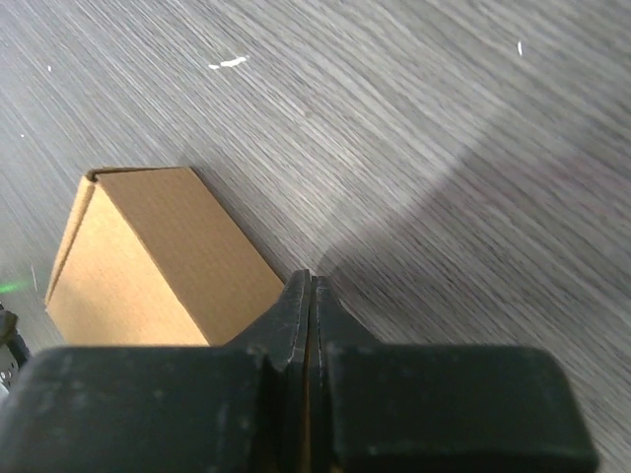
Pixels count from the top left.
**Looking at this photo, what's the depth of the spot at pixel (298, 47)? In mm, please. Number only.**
143

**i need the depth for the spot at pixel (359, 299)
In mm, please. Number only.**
153

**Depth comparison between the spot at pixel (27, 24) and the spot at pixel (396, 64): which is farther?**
spot at pixel (27, 24)

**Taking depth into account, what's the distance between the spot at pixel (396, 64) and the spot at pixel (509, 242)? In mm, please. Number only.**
67

